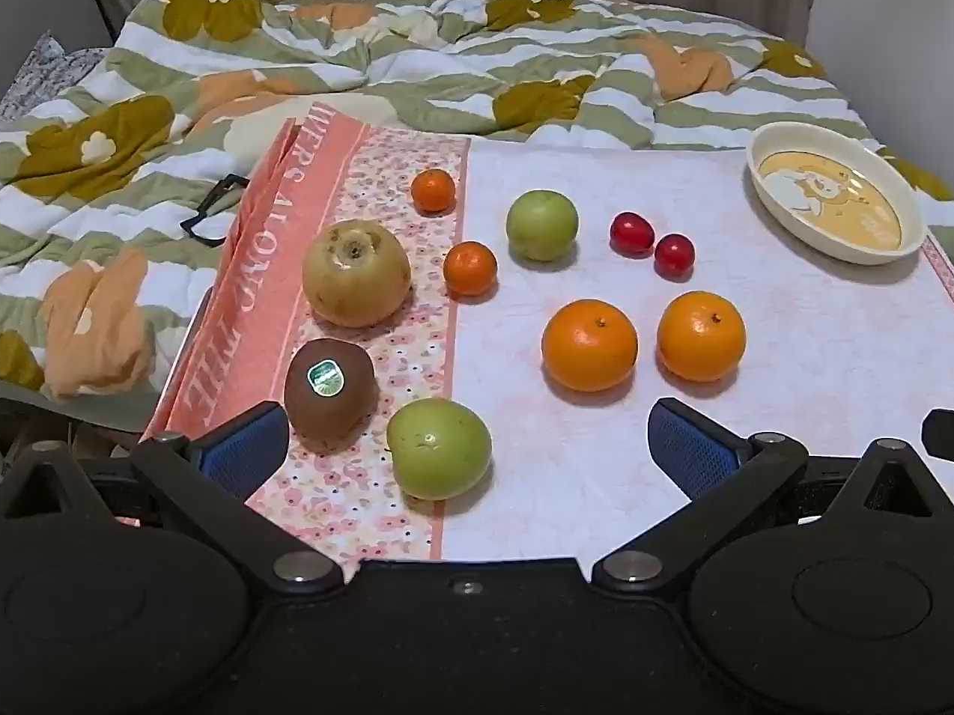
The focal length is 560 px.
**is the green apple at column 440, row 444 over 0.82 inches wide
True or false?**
true

